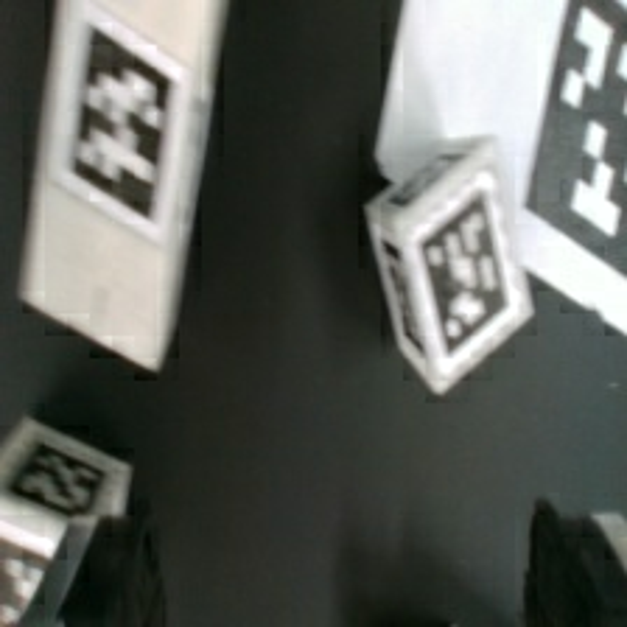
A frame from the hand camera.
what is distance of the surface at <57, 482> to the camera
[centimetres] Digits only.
12.6
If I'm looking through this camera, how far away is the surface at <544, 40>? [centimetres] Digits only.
14.9
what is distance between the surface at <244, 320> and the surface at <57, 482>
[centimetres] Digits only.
5.9
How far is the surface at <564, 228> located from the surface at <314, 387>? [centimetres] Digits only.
9.4
